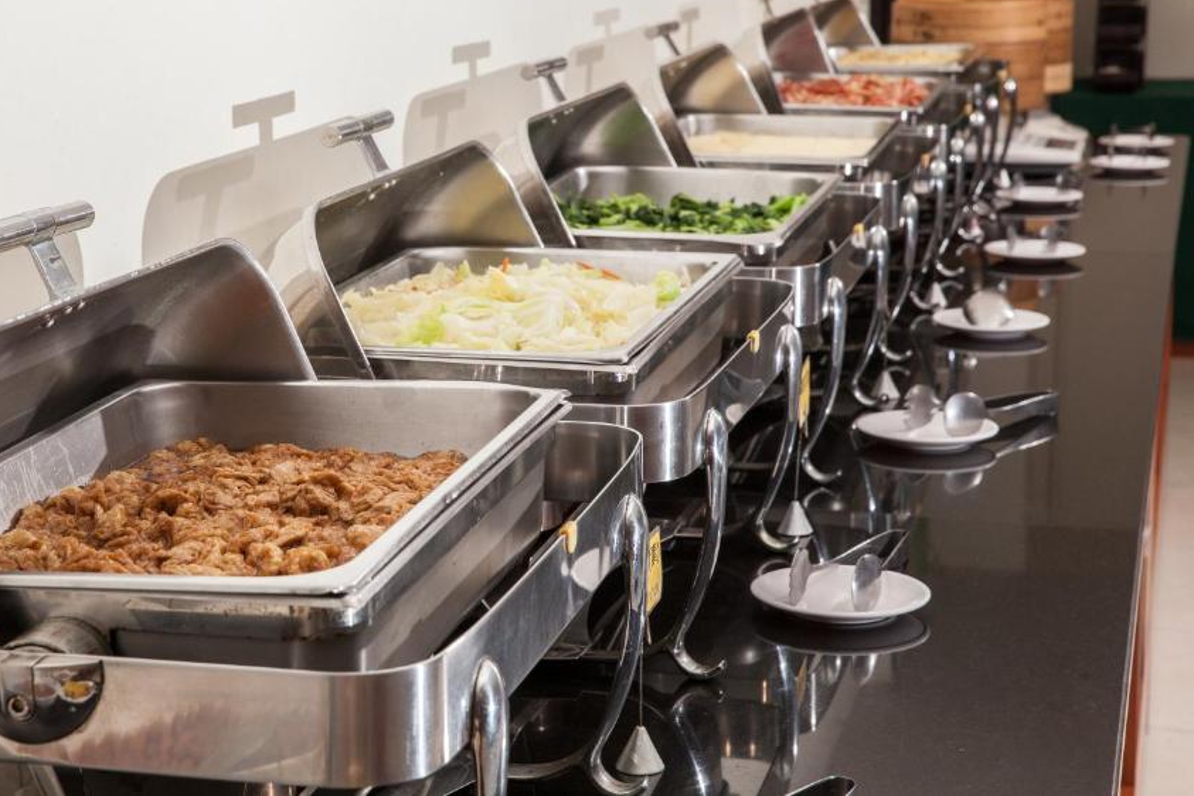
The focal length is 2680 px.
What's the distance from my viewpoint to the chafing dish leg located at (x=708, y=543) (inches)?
88.1 in

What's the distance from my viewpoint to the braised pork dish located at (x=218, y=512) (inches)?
74.7 in

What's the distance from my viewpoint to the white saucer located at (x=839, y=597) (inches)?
96.6 in

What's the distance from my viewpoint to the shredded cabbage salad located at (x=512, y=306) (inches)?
96.6 in

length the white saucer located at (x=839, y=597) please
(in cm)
16.5 cm

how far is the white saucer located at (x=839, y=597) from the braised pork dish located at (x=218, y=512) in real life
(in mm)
769 mm

